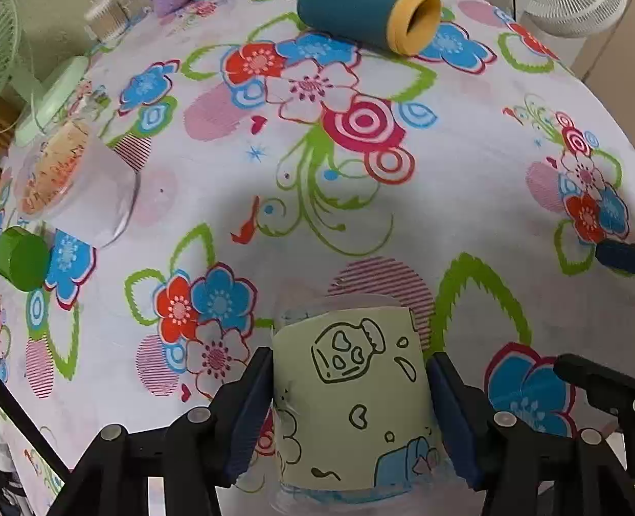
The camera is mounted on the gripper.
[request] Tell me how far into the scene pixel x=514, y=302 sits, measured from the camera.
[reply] The depth is 0.146 meters.
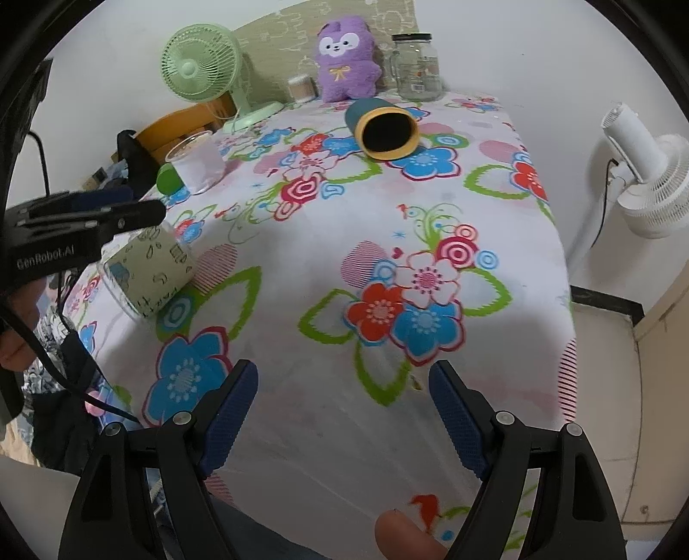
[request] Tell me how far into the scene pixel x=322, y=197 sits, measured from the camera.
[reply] The depth is 0.235 meters.
